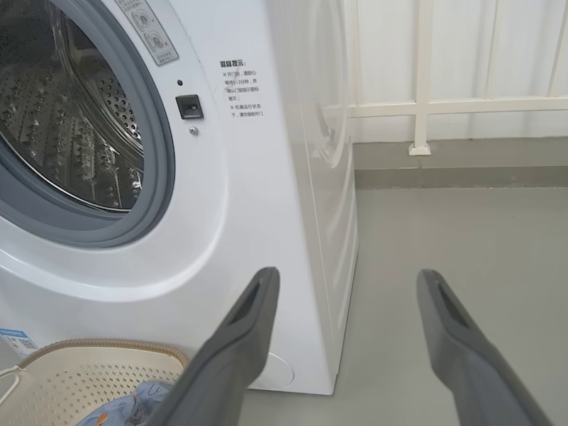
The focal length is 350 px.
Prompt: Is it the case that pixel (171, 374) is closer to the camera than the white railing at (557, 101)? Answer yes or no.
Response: Yes.

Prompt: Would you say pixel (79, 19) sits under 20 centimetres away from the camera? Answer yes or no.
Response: No.

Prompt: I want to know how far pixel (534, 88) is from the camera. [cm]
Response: Roughly 96.2 centimetres.

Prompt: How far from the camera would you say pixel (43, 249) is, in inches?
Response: Roughly 20.1 inches.

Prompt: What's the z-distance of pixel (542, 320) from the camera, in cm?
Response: Roughly 56.8 centimetres.

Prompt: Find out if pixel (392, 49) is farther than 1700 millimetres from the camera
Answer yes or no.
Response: No.

